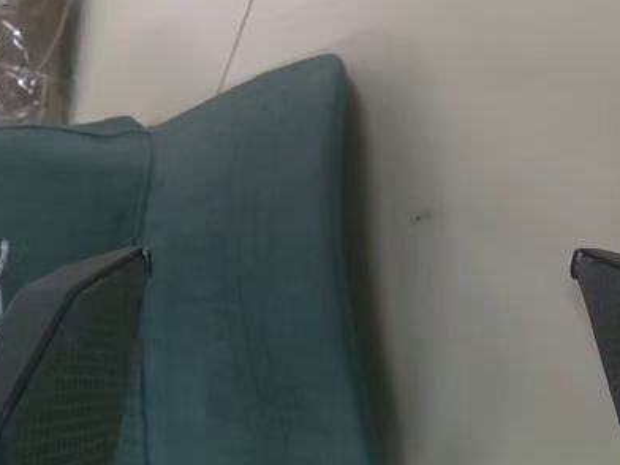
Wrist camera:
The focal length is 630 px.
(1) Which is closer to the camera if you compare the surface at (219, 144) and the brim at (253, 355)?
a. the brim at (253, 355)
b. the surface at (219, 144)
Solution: a.
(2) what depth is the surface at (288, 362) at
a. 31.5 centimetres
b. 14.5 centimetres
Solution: b.
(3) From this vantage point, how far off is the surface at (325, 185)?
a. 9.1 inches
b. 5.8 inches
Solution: b.
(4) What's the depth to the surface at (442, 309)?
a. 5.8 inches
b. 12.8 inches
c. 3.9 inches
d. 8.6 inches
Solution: a.
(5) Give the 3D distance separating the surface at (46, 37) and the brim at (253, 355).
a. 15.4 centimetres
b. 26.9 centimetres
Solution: b.
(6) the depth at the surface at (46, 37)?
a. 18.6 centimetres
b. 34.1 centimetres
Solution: b.
